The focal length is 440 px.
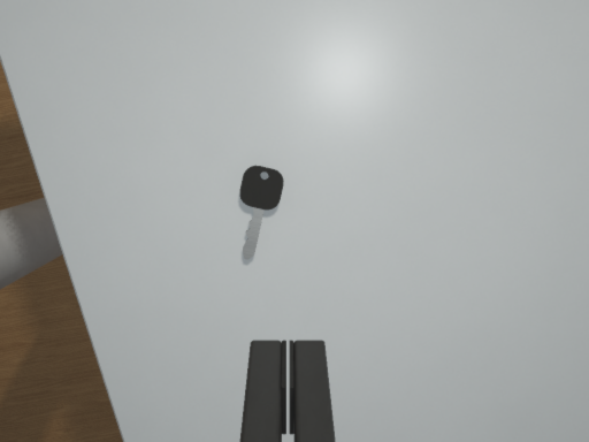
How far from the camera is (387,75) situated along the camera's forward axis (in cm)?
20.3

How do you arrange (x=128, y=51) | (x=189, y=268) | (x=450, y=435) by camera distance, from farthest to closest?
(x=450, y=435)
(x=189, y=268)
(x=128, y=51)

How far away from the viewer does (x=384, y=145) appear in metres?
0.210

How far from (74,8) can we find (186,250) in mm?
120

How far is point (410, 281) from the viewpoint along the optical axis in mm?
225

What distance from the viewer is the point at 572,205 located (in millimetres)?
216

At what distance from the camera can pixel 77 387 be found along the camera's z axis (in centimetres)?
118.2

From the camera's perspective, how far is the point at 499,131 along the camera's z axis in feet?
0.685

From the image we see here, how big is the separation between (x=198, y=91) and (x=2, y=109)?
1.059m

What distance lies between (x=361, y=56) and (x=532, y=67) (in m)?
0.078

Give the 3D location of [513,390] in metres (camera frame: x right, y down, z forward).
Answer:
(0.118, 0.091, 0.238)

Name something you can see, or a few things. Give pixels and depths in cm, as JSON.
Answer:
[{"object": "key", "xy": [259, 200], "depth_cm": 21.2}]

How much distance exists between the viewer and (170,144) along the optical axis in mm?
210

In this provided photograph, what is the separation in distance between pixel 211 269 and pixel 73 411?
4.020 feet

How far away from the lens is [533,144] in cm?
21.0

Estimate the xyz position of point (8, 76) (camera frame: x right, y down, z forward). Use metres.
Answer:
(-0.131, -0.066, 0.203)

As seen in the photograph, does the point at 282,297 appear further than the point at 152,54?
Yes

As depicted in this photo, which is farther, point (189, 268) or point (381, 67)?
point (189, 268)
